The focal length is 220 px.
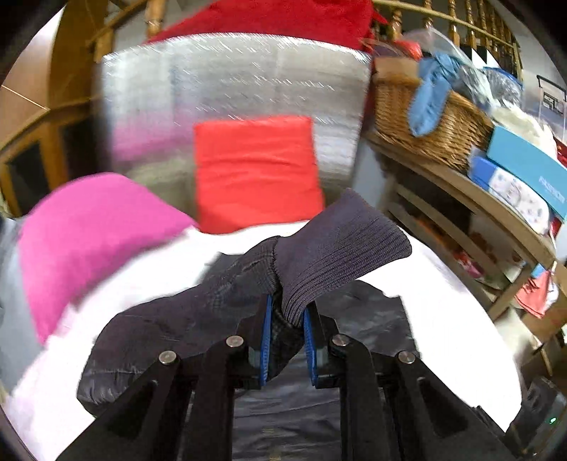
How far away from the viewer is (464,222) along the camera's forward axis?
59.7 centimetres

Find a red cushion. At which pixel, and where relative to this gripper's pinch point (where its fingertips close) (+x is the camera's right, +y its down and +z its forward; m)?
(257,174), offset (-0.077, -0.237, 0.505)

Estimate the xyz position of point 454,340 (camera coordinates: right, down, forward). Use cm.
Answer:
(34.5, 20.0, 29.9)

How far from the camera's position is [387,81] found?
471 mm

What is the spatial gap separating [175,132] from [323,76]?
556 millimetres

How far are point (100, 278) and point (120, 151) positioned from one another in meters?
0.551

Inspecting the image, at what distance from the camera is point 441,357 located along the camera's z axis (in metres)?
0.278

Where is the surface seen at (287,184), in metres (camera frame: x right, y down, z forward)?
(0.016, -0.172, 0.654)

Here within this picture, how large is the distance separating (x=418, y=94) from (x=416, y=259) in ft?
1.412

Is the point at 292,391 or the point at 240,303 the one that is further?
the point at 292,391

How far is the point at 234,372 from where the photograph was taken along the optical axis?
63mm

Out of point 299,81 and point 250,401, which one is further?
point 299,81

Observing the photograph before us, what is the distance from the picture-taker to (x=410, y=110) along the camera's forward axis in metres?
0.411

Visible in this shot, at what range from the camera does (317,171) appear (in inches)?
27.58

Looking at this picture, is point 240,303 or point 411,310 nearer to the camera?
point 240,303

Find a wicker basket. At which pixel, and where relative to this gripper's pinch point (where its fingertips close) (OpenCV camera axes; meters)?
(452, 133), offset (0.425, -0.305, 0.240)

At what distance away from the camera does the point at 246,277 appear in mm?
138

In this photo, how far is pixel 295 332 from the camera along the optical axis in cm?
10.9

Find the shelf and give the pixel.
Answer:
(496, 209)

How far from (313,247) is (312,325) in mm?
44
